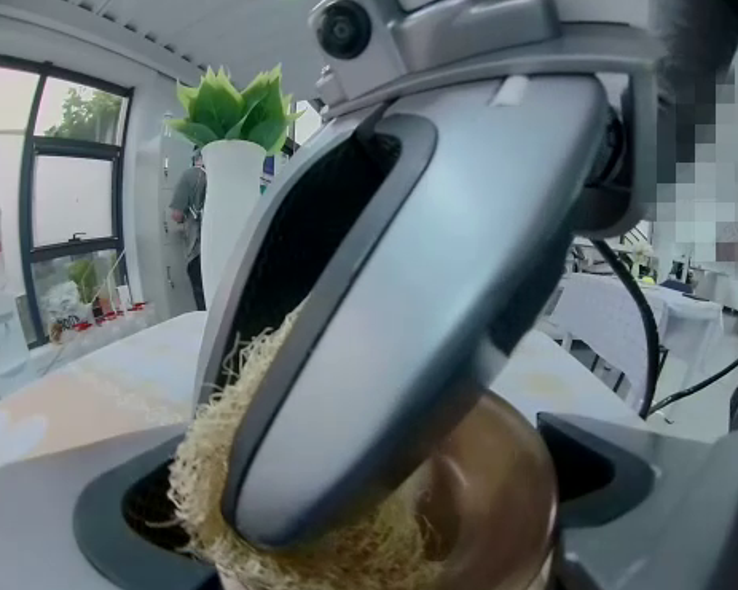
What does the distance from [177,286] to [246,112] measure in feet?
6.90

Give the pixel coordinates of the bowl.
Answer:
(504, 485)

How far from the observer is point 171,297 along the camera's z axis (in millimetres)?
1687

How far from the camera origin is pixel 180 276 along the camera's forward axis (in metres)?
1.77

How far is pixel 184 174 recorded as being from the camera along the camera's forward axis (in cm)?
166.7

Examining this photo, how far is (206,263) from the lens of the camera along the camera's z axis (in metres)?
0.25

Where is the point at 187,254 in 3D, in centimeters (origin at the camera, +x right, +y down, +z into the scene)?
(-155.8, -35.6, 181.5)

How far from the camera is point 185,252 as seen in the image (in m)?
1.80

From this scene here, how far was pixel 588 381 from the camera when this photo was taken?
16.5 centimetres

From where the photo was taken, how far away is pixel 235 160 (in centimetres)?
23.7

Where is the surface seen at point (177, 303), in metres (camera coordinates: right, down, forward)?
(-1.598, 0.058, 1.746)

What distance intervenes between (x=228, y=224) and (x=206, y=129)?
0.11 meters

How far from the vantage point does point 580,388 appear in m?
0.16
